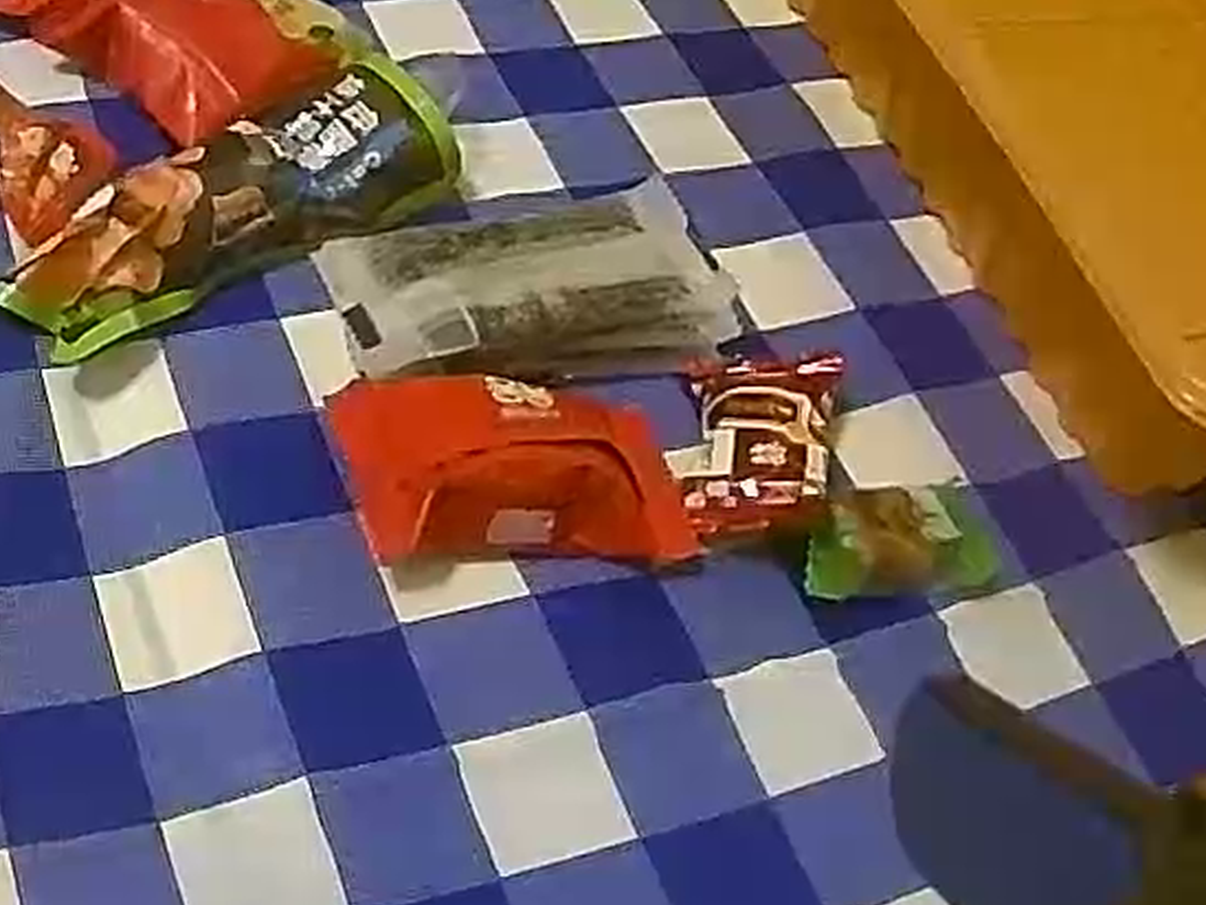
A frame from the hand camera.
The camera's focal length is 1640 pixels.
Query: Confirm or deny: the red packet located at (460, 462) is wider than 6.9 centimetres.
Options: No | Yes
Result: No
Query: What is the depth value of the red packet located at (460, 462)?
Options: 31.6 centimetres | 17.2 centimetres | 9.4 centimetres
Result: 31.6 centimetres
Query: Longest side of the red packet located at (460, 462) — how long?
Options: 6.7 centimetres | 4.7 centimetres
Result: 6.7 centimetres
